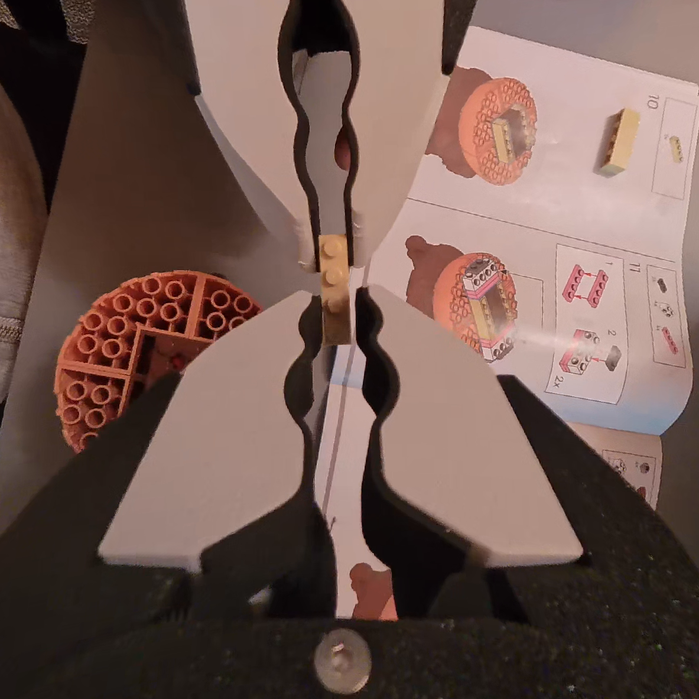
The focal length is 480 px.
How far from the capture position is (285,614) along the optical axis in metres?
0.214

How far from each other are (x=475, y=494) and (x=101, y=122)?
9.19 inches

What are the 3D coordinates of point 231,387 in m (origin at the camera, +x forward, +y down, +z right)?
(0.091, 0.007, -0.023)

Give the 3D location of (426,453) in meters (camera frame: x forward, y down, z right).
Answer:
(0.078, 0.017, 0.013)

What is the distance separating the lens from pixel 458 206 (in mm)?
240

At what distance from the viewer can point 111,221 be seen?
216 millimetres

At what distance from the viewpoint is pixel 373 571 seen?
0.749ft

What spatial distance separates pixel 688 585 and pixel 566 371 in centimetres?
18.6

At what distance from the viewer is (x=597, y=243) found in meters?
0.250

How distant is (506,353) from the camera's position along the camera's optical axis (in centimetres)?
23.1

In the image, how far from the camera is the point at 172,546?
0.212ft

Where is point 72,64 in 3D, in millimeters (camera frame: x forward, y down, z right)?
(325, -200, -194)

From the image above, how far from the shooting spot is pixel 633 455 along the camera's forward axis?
248 millimetres

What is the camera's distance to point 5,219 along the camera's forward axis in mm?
210
